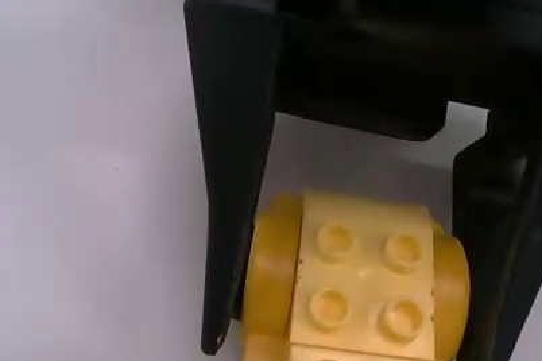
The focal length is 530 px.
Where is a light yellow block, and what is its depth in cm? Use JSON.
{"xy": [364, 282], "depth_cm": 11.8}
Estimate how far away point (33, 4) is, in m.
0.198
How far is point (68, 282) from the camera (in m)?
0.149
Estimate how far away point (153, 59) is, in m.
0.192
